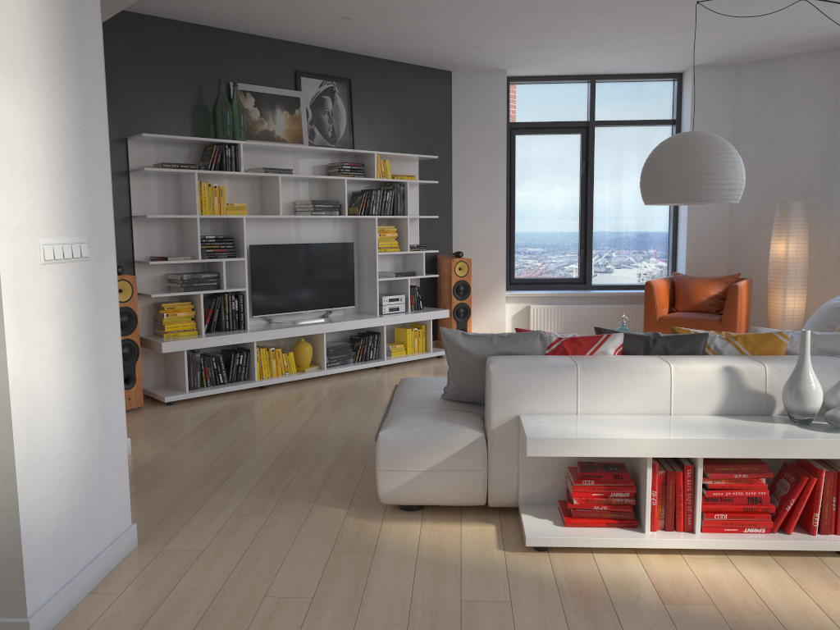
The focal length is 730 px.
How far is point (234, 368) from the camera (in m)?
6.023
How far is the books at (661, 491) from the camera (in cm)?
310.2
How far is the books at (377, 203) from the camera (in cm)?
702.5
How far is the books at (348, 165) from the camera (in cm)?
681.9
